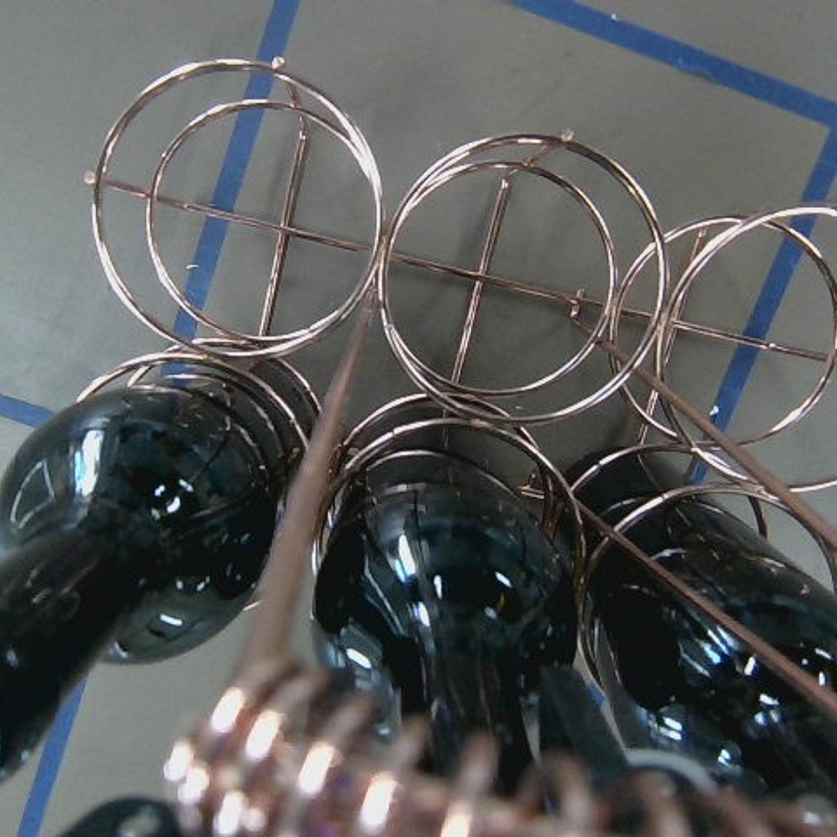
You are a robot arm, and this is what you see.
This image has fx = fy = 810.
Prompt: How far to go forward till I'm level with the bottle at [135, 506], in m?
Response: 0.019

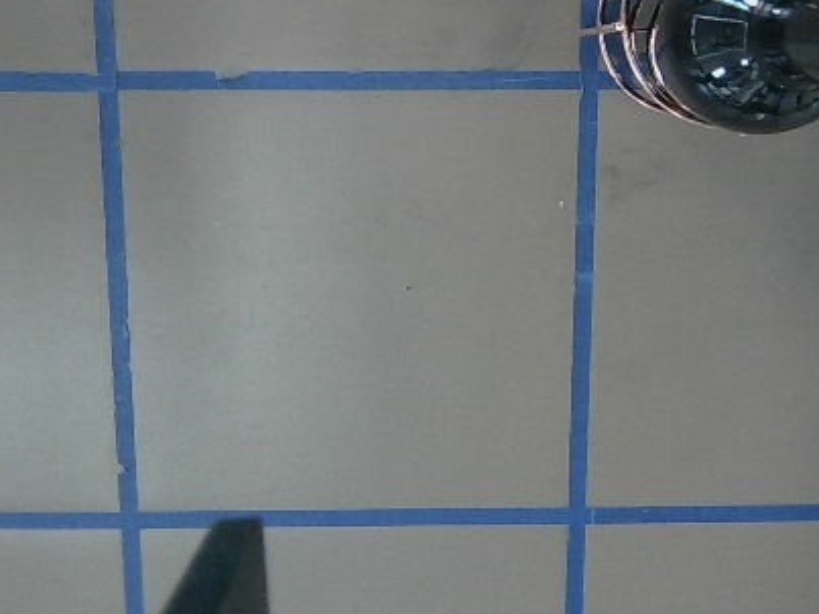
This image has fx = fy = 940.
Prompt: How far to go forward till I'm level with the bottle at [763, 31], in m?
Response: 0.152

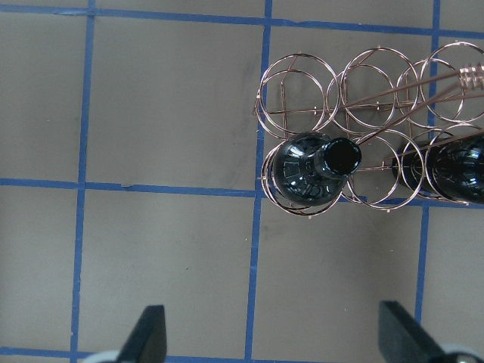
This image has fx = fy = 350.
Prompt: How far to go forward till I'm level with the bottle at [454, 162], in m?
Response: 0.185

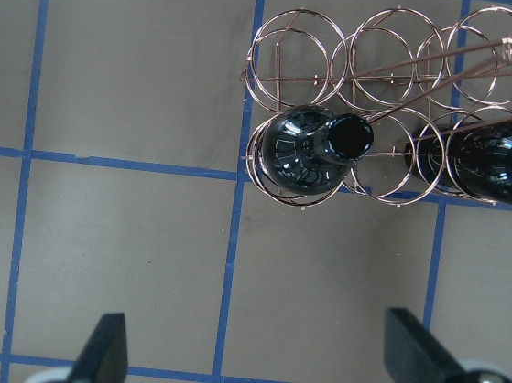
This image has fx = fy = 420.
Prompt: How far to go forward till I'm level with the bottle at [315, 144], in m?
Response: 0.103

